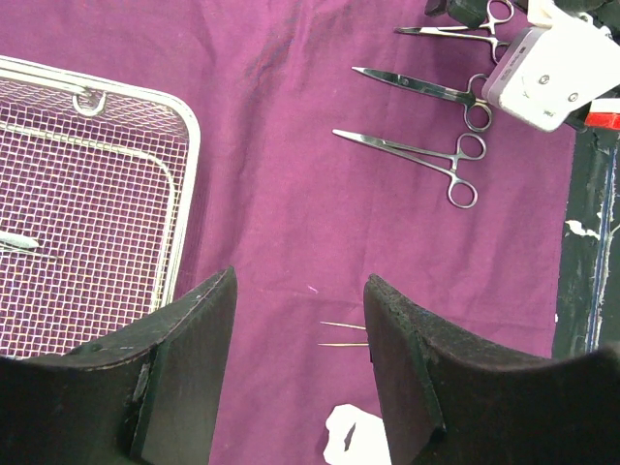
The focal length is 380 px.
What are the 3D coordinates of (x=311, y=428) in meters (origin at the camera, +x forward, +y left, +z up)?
(0.295, -0.007, -0.151)

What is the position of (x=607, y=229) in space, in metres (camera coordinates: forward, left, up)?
(0.365, -0.297, 0.006)

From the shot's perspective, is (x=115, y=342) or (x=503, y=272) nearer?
(x=115, y=342)

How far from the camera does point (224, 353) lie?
5.11 inches

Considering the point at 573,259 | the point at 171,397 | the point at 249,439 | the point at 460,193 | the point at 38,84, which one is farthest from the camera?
the point at 573,259

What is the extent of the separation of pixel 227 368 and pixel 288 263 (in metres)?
0.091

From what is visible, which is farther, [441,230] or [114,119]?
[441,230]

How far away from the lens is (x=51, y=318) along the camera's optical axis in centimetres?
26.1

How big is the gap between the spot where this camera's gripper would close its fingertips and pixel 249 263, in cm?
14.6

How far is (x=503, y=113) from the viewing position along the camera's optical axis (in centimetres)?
34.3

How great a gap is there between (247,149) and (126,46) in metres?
0.116

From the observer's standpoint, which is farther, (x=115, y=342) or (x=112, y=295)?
(x=112, y=295)

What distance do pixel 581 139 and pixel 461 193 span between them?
144 mm

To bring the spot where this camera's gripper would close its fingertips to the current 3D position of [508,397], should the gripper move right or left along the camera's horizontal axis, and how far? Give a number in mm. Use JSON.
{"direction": "right", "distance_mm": 28}

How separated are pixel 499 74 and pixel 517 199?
6.84 inches

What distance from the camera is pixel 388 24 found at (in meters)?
0.324

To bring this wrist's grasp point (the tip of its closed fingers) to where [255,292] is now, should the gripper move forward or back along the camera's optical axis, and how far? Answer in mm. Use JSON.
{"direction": "forward", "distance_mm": 141}

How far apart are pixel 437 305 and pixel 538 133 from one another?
18.9 centimetres

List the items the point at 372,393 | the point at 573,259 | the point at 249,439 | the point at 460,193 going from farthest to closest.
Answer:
the point at 573,259
the point at 460,193
the point at 372,393
the point at 249,439

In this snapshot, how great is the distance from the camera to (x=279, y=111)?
300mm

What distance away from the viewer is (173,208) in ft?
0.919

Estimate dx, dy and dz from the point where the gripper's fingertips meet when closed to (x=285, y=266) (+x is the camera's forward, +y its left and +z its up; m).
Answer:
(0.147, 0.012, -0.006)

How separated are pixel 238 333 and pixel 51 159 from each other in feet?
0.599

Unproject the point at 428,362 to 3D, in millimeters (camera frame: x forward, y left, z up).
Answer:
(74, -25, -25)

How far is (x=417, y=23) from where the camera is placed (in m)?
0.329

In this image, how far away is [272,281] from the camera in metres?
0.294

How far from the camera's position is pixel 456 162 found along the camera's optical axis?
330 mm
